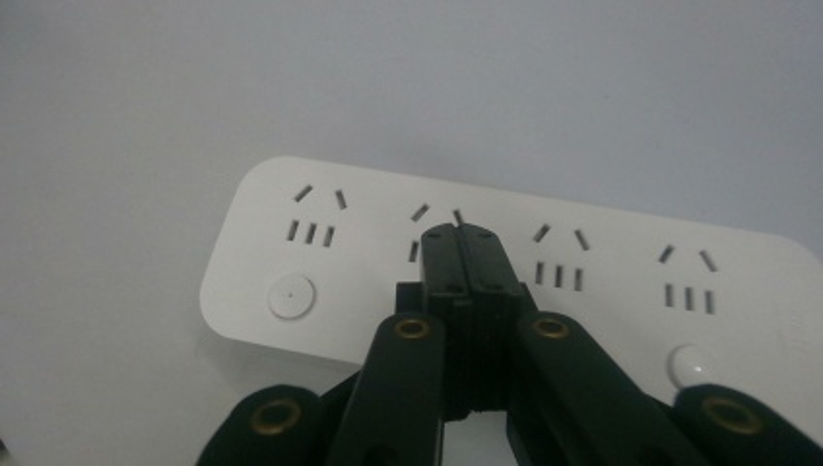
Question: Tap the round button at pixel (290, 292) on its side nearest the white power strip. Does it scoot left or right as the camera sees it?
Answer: left

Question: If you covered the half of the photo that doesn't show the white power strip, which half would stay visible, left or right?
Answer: right

